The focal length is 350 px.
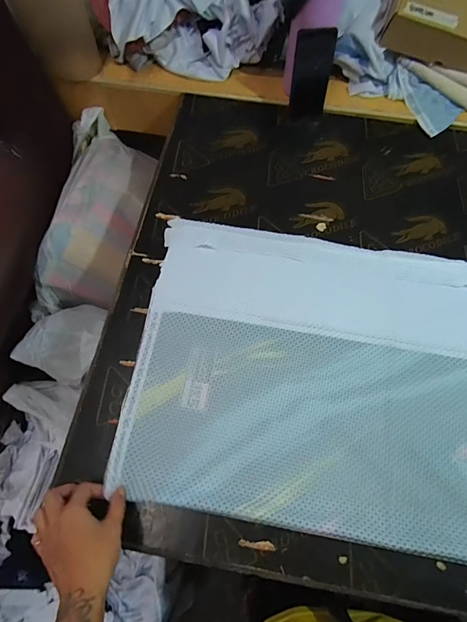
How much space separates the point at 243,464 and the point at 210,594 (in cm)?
87.1

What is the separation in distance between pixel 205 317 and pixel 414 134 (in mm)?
638

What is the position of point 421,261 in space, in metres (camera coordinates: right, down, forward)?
(0.349, -0.093, 0.648)

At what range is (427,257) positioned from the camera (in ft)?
2.159

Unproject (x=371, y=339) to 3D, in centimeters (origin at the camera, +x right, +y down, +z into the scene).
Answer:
(23.3, 4.8, 59.0)

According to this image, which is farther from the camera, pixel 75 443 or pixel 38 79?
pixel 38 79

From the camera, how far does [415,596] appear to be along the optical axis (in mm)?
458

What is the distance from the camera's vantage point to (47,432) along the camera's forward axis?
0.896 meters

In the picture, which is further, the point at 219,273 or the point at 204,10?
the point at 204,10

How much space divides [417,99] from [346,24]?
220 mm

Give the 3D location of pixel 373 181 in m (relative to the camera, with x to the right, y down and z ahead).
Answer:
(0.292, -0.271, 0.730)

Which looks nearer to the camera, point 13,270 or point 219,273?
point 219,273

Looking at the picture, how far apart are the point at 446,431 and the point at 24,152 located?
3.293 ft

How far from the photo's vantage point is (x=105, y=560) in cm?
39.9

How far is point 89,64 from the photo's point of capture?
0.822m

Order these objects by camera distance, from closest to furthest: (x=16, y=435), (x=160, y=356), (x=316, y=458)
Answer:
(x=316, y=458) < (x=160, y=356) < (x=16, y=435)

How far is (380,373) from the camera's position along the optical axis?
567 millimetres

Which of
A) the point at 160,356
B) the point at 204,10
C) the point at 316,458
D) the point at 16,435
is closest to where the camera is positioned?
the point at 316,458

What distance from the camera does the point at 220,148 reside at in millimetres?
753

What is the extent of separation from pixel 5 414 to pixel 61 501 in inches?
23.80

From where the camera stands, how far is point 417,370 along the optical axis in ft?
1.873

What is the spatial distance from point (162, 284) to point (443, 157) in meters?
0.661

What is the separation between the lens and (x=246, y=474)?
1.666 ft
